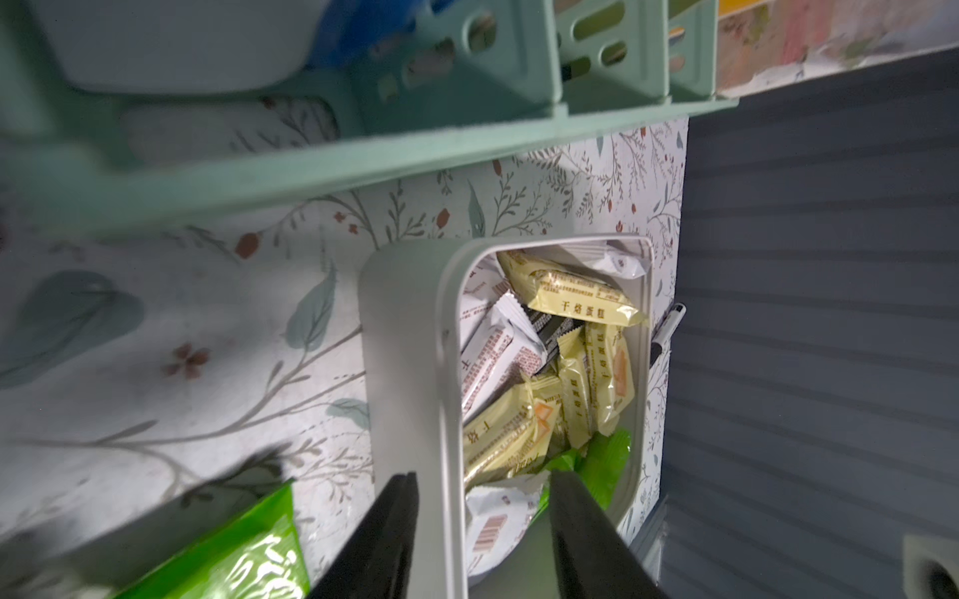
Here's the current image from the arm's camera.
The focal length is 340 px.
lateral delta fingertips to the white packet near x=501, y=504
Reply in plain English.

The arm's lateral step to align the jaws with the white packet near x=501, y=504 is 1.1 centimetres right.

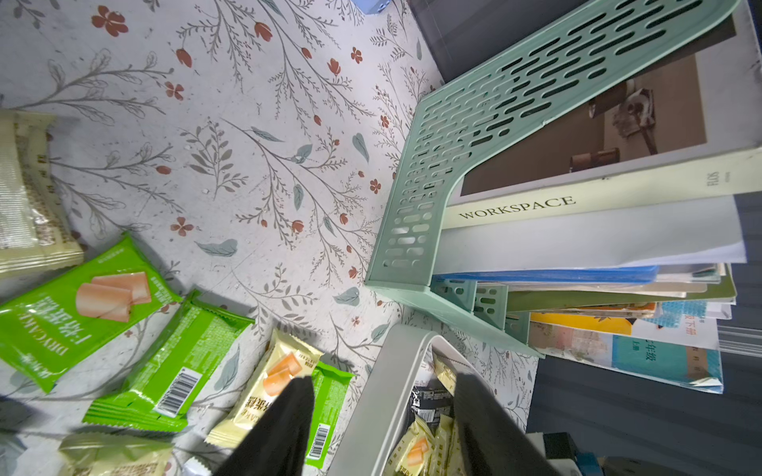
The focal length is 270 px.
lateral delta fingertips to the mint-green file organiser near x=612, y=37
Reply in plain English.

The arm's lateral step to align the jaws with the mint-green file organiser near x=612, y=37 is 17.9 centimetres right.

